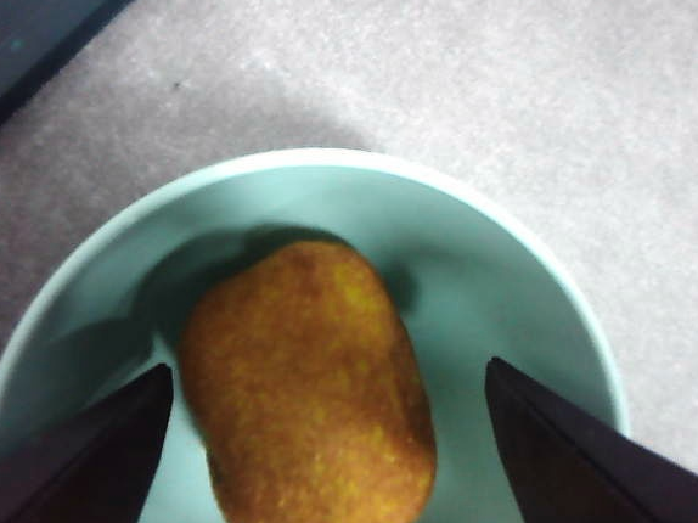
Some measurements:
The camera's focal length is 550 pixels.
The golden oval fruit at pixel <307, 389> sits 13 mm from the gripper's fingertips.
